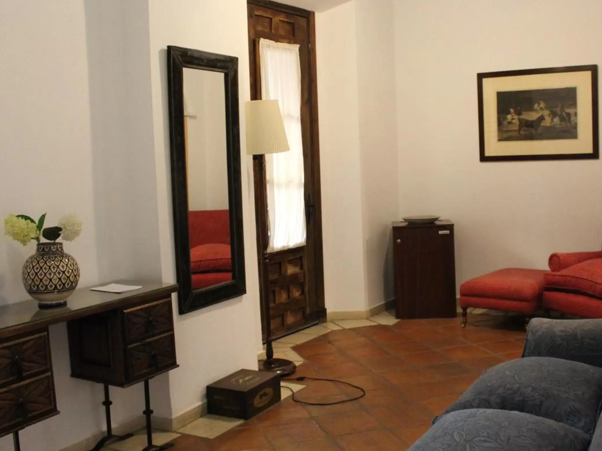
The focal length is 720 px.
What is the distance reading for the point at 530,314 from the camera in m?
6.19

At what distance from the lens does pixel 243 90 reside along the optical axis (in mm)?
4689

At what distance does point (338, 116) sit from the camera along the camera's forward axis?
646 centimetres

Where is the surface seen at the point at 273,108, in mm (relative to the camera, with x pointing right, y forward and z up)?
(-176, 4754, 766)

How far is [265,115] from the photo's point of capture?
15.5 feet

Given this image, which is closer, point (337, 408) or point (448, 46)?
point (337, 408)

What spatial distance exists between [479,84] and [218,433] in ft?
13.9

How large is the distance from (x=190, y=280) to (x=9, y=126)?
1286 millimetres

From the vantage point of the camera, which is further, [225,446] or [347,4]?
[347,4]

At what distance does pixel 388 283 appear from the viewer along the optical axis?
23.0ft

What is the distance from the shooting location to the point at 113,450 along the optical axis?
152 inches

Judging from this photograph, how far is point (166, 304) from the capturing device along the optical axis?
12.5 feet

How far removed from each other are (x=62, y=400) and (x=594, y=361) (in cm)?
259

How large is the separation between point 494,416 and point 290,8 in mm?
4586

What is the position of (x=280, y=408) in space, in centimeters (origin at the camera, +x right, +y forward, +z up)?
(-12, 439, -111)

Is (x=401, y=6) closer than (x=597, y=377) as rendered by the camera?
No

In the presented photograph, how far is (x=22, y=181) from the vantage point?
3.56 metres

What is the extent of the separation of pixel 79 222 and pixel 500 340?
11.7 feet

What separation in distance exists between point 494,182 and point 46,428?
462cm

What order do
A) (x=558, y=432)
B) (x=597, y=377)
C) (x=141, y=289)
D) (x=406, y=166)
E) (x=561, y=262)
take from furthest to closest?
(x=406, y=166), (x=561, y=262), (x=141, y=289), (x=597, y=377), (x=558, y=432)

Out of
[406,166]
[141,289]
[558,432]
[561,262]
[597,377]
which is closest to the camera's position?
[558,432]

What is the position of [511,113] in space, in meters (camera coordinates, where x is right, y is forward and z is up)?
(1.96, 6.63, 1.04)

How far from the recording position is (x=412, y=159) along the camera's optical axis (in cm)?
707
